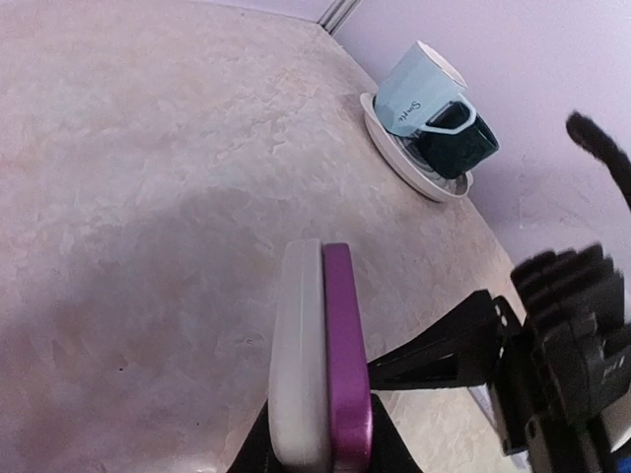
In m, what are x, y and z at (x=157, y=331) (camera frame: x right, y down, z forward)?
(-0.083, 0.050, 0.165)

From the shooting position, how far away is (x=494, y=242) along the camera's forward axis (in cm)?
48.3

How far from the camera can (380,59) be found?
0.604 metres

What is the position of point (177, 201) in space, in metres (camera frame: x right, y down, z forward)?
(-0.090, -0.023, 0.214)

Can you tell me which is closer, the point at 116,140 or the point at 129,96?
the point at 116,140

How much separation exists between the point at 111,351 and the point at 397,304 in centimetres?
21.8

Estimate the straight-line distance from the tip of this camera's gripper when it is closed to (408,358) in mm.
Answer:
71

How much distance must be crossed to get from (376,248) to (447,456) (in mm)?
189

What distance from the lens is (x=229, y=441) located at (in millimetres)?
155

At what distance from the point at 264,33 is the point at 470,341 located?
0.446 meters

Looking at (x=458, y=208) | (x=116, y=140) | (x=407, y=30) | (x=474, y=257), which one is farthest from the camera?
(x=407, y=30)

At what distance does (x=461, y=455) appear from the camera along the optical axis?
0.766 feet

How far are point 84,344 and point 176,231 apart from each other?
0.090 m

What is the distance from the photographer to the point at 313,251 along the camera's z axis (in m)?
0.097

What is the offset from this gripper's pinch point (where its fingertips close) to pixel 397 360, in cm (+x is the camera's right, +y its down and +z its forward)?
(3.7, 0.7, 5.8)

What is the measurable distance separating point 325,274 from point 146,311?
0.408 feet

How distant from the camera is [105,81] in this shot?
0.737 feet

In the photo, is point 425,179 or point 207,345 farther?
point 425,179

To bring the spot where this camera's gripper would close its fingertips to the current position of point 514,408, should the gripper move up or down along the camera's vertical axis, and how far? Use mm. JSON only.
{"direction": "down", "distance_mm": 27}

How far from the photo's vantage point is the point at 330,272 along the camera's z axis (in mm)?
90

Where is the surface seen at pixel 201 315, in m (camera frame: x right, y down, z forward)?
(-0.064, 0.044, 0.184)

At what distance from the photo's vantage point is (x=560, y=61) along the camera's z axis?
1.337 ft

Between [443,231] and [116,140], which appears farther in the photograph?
[443,231]

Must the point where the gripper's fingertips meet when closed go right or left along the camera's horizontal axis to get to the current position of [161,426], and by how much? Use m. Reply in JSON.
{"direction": "left", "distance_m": 0.077}

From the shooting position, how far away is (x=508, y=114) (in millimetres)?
495

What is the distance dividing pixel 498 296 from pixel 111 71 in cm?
47.1

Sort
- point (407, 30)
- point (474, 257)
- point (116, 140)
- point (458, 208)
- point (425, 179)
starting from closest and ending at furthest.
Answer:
1. point (116, 140)
2. point (425, 179)
3. point (474, 257)
4. point (458, 208)
5. point (407, 30)
